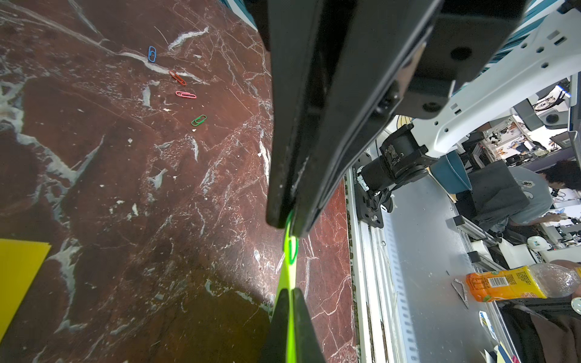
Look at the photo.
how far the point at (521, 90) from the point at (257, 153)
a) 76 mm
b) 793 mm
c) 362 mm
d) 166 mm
c) 362 mm
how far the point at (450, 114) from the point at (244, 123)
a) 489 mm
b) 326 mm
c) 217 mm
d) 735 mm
b) 326 mm
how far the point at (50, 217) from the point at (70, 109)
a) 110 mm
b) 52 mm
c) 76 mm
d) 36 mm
a) 110 mm
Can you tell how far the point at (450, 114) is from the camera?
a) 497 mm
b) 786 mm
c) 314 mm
c) 314 mm
